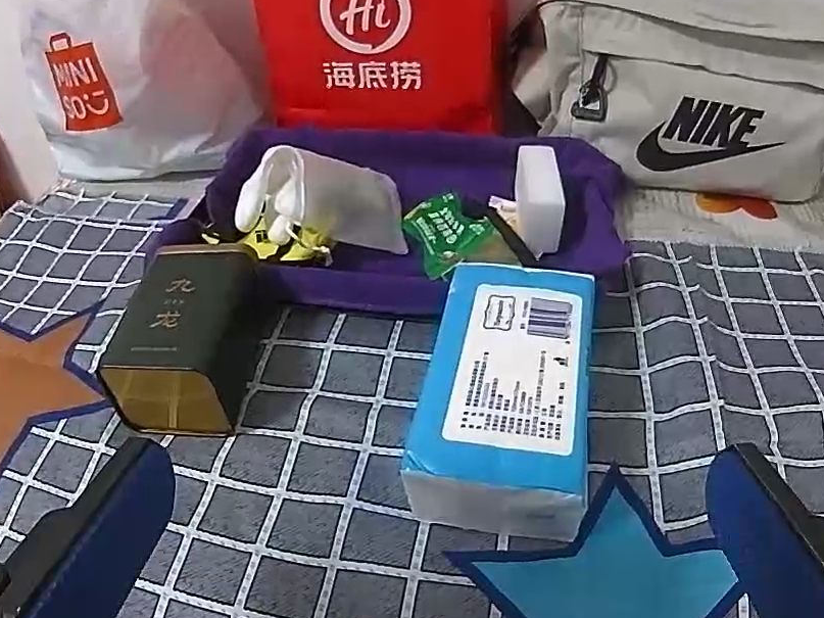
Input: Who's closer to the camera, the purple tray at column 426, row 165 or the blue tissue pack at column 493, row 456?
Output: It looks like the blue tissue pack is nearer.
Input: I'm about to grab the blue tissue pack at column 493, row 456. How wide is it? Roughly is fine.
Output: Around 9 cm, I'd say.
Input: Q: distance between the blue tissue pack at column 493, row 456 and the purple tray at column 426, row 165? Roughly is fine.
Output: ~36 cm
